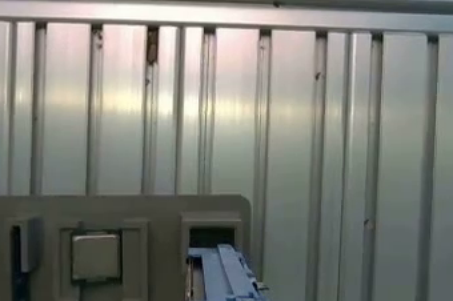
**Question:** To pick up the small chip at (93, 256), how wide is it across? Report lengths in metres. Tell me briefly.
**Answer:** The small chip at (93, 256) has a width of 0.031 m.

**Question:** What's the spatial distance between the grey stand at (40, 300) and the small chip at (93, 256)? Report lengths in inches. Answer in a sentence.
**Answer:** A straight line from the grey stand at (40, 300) to the small chip at (93, 256) would be 2.0 in long.

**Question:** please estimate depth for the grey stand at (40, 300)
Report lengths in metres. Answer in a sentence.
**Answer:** The grey stand at (40, 300) lies at roughly 0.370 m from the camera.

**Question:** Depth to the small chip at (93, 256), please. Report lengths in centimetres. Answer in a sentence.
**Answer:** The small chip at (93, 256) has a depth from the camera of 36.0 cm.

